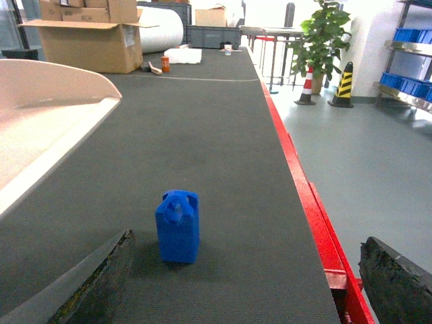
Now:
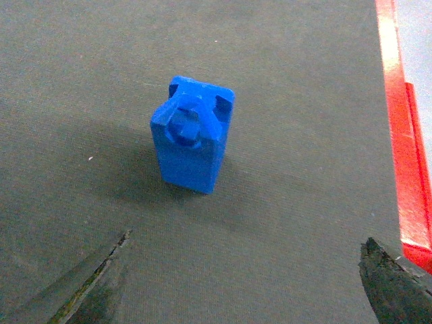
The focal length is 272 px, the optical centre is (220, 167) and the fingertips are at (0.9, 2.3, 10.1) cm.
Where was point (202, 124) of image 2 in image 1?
[182, 208]
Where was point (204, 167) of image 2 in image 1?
[187, 237]
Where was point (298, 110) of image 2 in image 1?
[243, 208]
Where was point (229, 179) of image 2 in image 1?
[205, 252]
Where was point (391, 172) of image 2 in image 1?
[308, 231]
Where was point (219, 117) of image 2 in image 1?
[191, 206]
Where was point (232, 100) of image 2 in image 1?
[197, 199]
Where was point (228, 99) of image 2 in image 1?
[195, 197]
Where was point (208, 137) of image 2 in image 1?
[186, 215]
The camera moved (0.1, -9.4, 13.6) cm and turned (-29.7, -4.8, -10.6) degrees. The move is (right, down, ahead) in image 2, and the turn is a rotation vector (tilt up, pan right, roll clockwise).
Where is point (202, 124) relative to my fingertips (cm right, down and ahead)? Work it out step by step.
Same point in image 1: (182, 208)
Lens distortion: small
Without the rotation = (182, 208) rotated by (29.7, 4.8, 10.6) degrees = (210, 57)
Disparity in y = 57 − 124 = -67 px
Pixels from centre = 57 − 167 = -110 px
Depth = (focal length × move down − pixels from centre × move ahead) ÷ disparity = (272 × (-9.4) − (-110) × 13.6) ÷ (-67) = (-2556.8 − (-1496)) ÷ (-67) = -1060.8 ÷ (-67) = 15.8 cm
Right of the camera = (x − centre x) × depth ÷ focal length = (202 − 220) × 15.8 ÷ 272 = -1.0 cm
Down from the camera = (y − centre y) × depth ÷ focal length = (124 − 167) × 15.8 ÷ 272 = -2.5 cm
From the fingertips = (right, down, depth) − fingertips = (-1.0, -2.5, 15.8) − (0.9, 2.3, 10.1) = (-1.9, -4.8, 5.7) cm
Would closing now pinch that exact spot? no
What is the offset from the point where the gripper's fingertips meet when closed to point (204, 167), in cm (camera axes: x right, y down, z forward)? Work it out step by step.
Same point in image 1: (187, 237)
Lens distortion: small
Without the rotation = (187, 237) rotated by (29.7, 4.8, 10.6) degrees = (211, 88)
Disparity in y = 88 − 167 = -79 px
Pixels from centre = 88 − 167 = -79 px
Depth = (focal length × move down − pixels from centre × move ahead) ÷ disparity = (272 × (-9.4) − (-79) × 13.6) ÷ (-79) = (-2556.8 − (-1074.4)) ÷ (-79) = -1482.4 ÷ (-79) = 18.8 cm
Right of the camera = (x − centre x) × depth ÷ focal length = (204 − 220) × 18.8 ÷ 272 = -1.1 cm
Down from the camera = (y − centre y) × depth ÷ focal length = (167 − 167) × 18.8 ÷ 272 = 0.0 cm
From the fingertips = (right, down, depth) − fingertips = (-1.1, 0.0, 18.8) − (0.9, 2.3, 10.1) = (-2.0, -2.3, 8.7) cm
Would closing now pinch that exact spot? no
